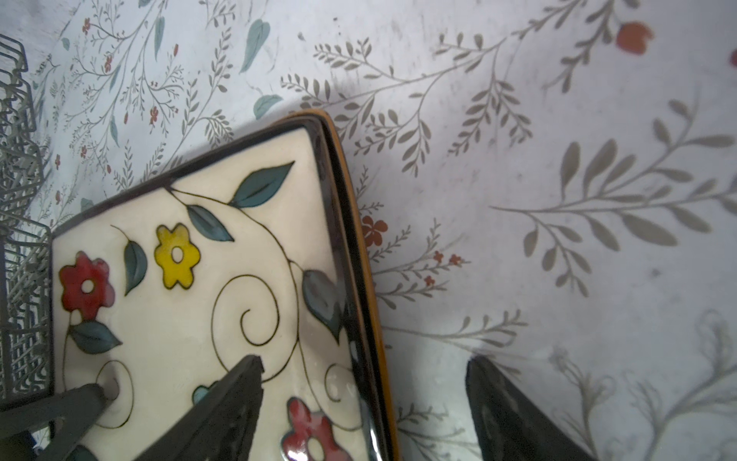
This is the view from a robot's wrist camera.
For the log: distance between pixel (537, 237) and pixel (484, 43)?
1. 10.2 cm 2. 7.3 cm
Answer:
2. 7.3 cm
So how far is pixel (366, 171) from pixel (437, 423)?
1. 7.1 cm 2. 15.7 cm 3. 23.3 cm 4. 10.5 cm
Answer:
4. 10.5 cm
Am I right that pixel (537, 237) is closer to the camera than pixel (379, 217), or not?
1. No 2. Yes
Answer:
2. Yes
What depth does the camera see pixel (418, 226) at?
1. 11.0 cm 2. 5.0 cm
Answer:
1. 11.0 cm
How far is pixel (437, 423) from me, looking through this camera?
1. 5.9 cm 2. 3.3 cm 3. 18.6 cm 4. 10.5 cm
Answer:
4. 10.5 cm
